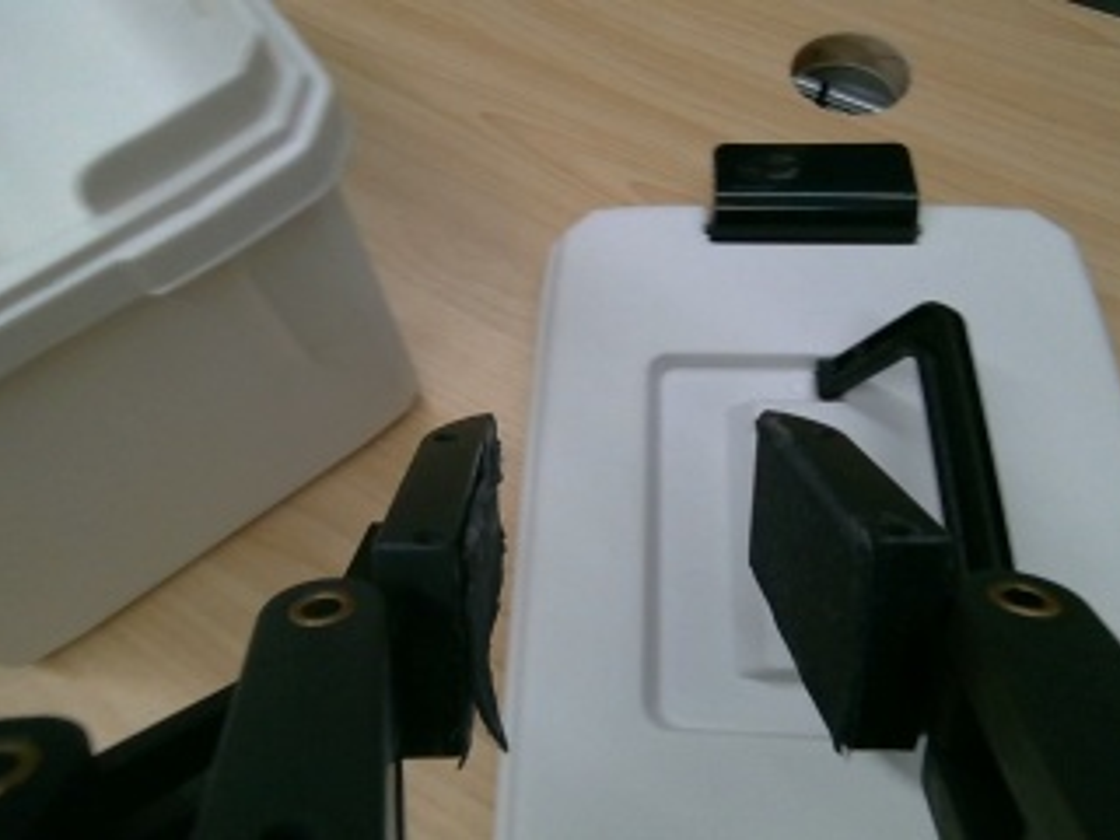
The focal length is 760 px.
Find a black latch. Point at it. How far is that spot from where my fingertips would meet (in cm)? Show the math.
Where the fingertips would meet: at (625, 478), depth ≈ 11.2 cm
Black latch: at (813, 194), depth ≈ 25.3 cm
Ahead = object depth - fingertip depth = 25.3 - 11.2 = 14.1 cm
Right of the fingertips ≈ 7.4 cm
Down from the fingertips ≈ -8.4 cm
Straight-line distance = √(ahead² + right² + down²) = √(14.1² + 7.4² + (-8.4)²) = 18.0 cm
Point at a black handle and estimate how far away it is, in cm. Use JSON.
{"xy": [932, 372], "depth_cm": 18.3}
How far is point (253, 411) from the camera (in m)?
0.20
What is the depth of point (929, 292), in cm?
24.9
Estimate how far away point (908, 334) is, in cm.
19.5
